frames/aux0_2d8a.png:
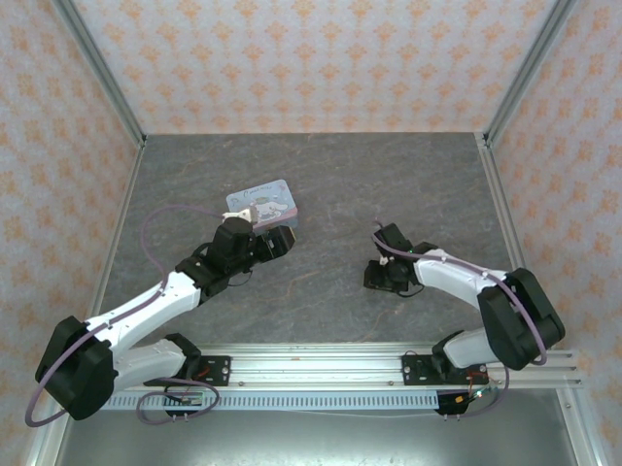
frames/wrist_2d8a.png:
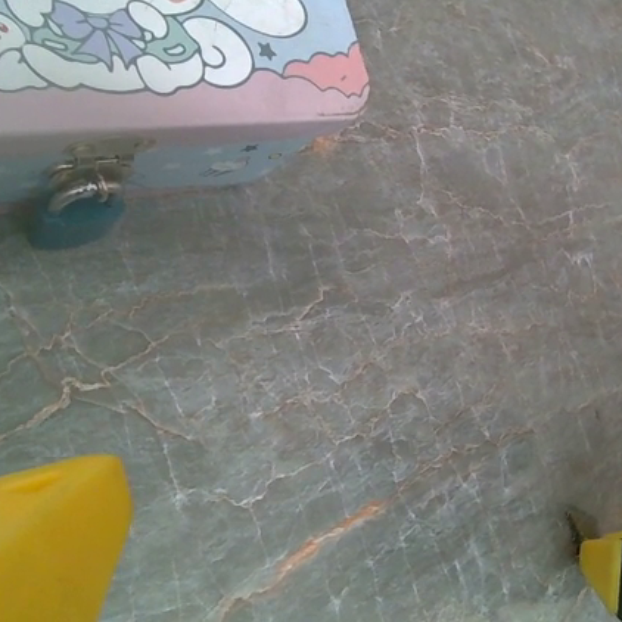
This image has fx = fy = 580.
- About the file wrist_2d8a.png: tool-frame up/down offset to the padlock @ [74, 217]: 1.1 cm up
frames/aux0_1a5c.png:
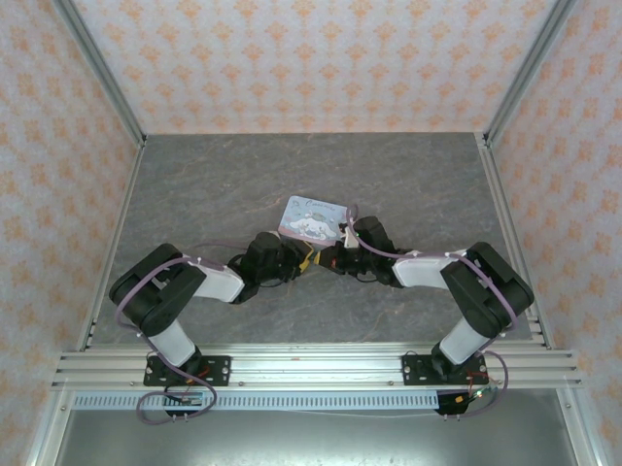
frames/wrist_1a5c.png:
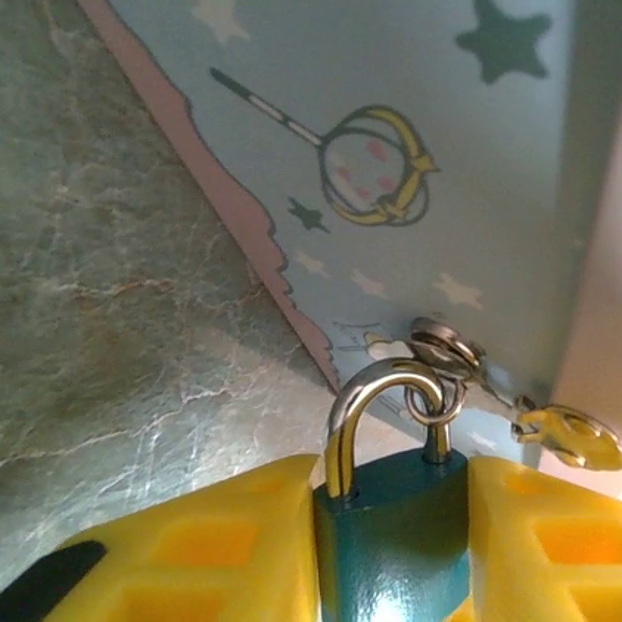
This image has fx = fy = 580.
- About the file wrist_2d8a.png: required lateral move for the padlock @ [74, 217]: left
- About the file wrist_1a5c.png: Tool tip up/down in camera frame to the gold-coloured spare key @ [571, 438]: up
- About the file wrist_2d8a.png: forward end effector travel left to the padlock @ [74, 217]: 9.3 cm
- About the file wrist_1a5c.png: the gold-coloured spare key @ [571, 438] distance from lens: 7.9 cm
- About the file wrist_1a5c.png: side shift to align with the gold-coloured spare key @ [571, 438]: 2.4 cm to the right
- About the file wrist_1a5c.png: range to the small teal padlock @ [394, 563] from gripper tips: 1.5 cm
